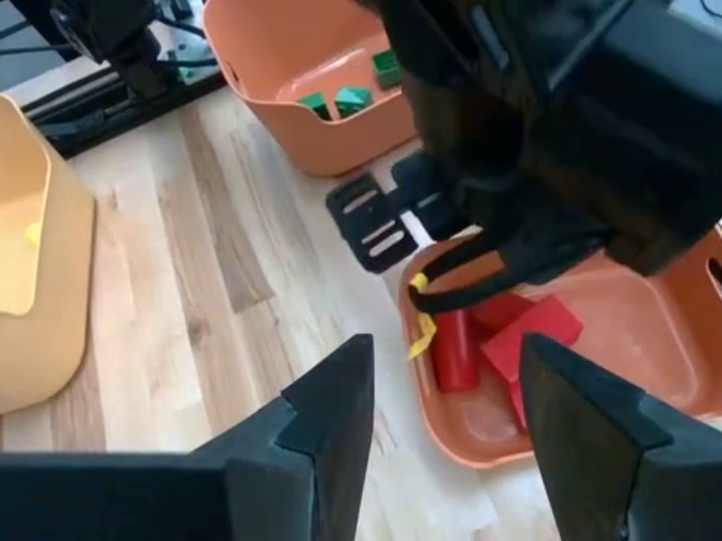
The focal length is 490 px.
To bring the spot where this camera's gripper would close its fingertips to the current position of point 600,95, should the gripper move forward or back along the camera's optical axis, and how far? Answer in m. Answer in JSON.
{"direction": "forward", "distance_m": 0.031}

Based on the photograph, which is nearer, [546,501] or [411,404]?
[546,501]

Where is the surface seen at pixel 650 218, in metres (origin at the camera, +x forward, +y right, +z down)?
(0.149, 0.093, -0.017)

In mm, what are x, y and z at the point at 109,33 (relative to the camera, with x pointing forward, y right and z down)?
(477, -238, -225)

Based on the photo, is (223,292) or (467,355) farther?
(223,292)

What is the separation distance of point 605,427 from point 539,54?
10.5 centimetres

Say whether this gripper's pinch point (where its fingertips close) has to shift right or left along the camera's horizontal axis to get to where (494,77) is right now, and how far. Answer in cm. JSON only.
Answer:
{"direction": "right", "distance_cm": 2.3}

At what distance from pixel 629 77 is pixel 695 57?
0.058 ft

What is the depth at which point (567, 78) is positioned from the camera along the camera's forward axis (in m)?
0.14

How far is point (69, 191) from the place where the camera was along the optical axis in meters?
0.49

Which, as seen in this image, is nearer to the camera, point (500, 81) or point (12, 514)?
point (12, 514)

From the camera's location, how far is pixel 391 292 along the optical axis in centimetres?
40.9

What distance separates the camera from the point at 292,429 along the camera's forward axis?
0.07 m

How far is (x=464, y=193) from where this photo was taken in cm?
23.8

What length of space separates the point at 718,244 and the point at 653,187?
0.19 meters

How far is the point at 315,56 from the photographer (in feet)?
1.76

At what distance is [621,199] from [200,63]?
21.35 inches

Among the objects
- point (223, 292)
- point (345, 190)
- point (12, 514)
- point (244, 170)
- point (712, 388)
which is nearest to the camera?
point (12, 514)

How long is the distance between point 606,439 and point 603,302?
1.064 feet

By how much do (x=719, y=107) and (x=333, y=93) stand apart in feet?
1.46

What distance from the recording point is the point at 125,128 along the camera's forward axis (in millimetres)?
585

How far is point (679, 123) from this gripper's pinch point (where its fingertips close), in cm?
9.7

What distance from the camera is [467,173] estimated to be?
8.69 inches

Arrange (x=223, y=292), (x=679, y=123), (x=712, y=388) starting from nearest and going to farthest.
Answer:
(x=679, y=123) < (x=712, y=388) < (x=223, y=292)

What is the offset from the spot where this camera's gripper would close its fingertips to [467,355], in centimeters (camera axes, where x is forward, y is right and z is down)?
(23.1, 5.7, 4.1)

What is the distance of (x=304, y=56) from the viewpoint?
0.53 metres

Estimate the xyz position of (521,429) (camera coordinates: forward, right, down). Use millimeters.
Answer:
(329, 111, 110)
